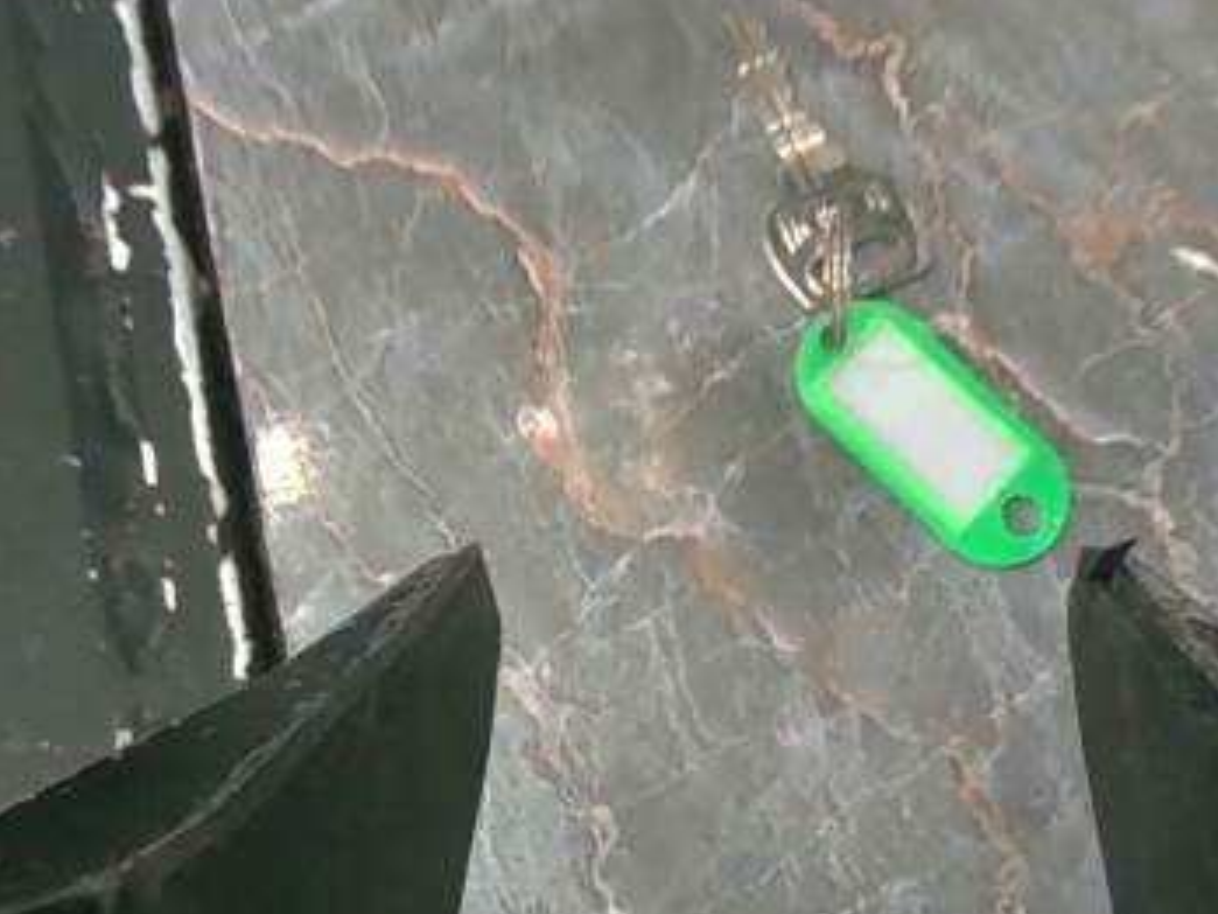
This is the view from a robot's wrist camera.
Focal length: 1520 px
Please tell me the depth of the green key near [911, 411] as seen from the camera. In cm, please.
Roughly 22.9 centimeters

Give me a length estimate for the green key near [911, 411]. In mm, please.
Roughly 49 millimeters

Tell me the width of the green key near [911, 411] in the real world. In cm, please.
Roughly 2.2 centimeters

